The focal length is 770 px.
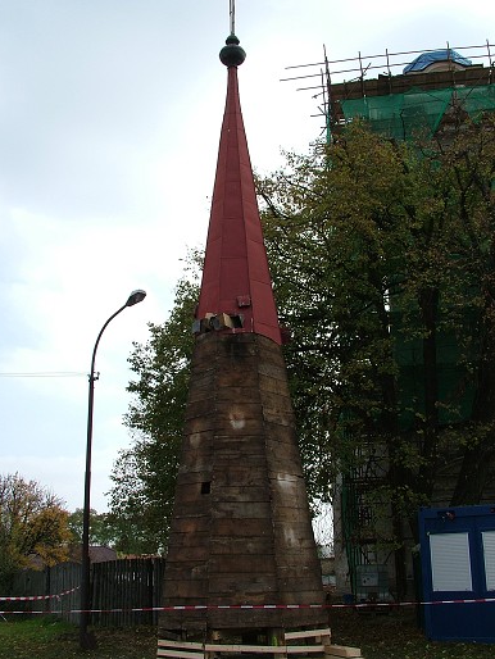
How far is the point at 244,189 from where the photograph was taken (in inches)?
588

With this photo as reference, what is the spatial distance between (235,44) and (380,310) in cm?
750

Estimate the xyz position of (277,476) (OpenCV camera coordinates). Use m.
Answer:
(0.50, 2.42, 12.63)

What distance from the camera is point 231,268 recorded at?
13999 mm

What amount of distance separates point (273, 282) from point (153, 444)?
18.3 feet

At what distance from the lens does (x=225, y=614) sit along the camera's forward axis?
38.0 feet

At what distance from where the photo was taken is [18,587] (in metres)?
28.8

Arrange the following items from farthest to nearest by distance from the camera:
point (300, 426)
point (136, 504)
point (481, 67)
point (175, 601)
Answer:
point (481, 67)
point (136, 504)
point (300, 426)
point (175, 601)

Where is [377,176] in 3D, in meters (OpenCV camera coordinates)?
(3.21, -3.78, 18.82)

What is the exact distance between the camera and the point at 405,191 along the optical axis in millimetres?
19182

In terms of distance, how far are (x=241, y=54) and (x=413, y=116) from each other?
40.2 ft

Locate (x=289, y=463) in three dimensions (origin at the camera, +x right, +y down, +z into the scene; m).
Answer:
(0.71, 2.29, 13.07)

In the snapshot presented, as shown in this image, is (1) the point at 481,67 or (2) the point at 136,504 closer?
(2) the point at 136,504

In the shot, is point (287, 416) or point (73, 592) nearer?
point (287, 416)

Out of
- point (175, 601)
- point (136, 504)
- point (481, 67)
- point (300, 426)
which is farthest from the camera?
point (481, 67)

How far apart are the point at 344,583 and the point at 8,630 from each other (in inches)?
513

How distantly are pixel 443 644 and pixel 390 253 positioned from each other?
9.30 m

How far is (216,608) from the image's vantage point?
11.6 metres

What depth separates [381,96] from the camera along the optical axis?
92.2ft

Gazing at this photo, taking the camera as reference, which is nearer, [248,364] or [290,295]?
[248,364]

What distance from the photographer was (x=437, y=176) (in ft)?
62.7

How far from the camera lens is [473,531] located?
1467 cm

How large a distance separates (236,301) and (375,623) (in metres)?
10.3
